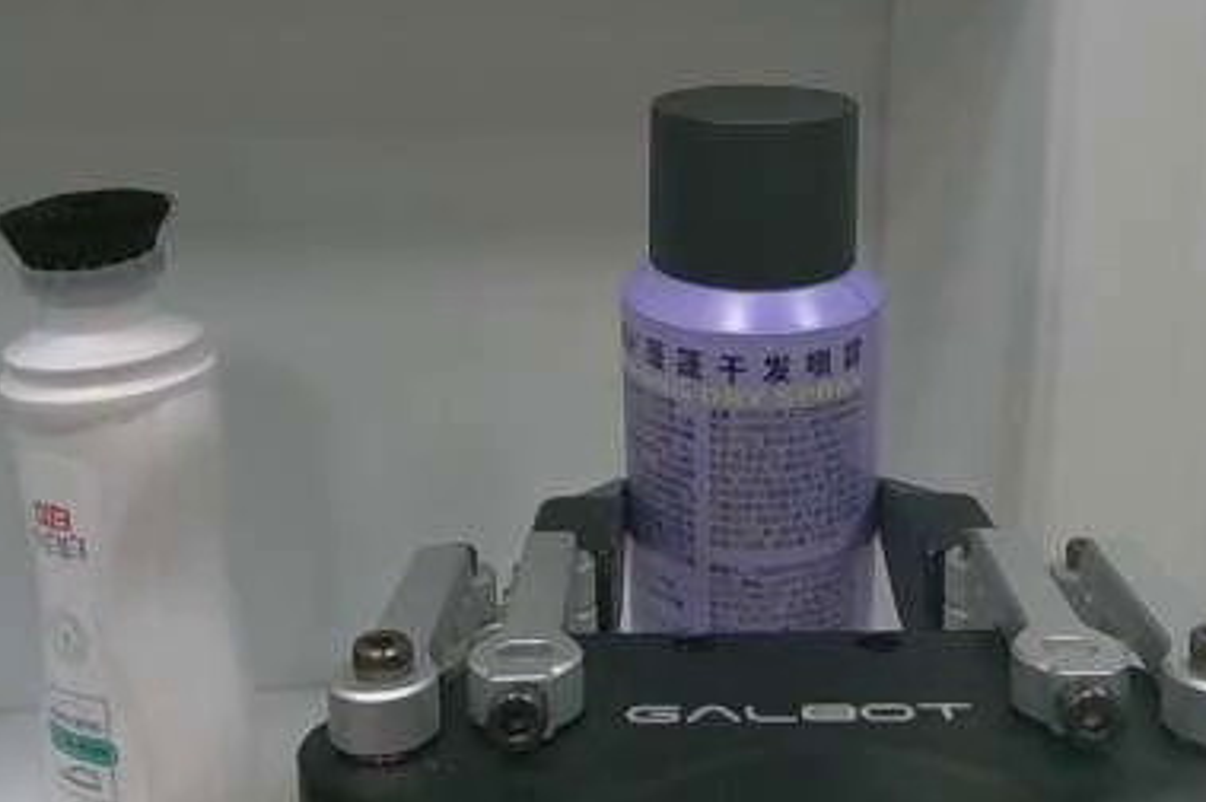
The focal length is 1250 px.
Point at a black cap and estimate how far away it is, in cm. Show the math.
Location: (103, 227)
Endpoints: (6, 240), (164, 220)
Size in pixels = sqrt((164 - 6)^2 + (240 - 220)^2) = 159 px
Physical size ≈ 2.9 cm
Depth = focal length * physical size / size in pixels = 1250 * 2.9 / 159 = 22.8 cm
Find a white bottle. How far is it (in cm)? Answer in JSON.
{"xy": [109, 393], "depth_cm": 23.6}
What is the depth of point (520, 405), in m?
0.332
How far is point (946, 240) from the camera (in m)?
0.293
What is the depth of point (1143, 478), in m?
0.240
